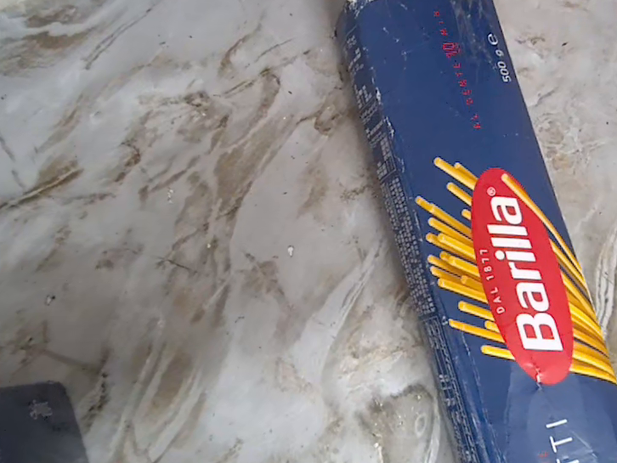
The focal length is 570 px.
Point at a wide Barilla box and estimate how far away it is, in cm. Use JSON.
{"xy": [546, 445], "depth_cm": 21.7}
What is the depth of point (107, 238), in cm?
24.7
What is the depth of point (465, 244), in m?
0.233
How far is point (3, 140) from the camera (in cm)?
25.0
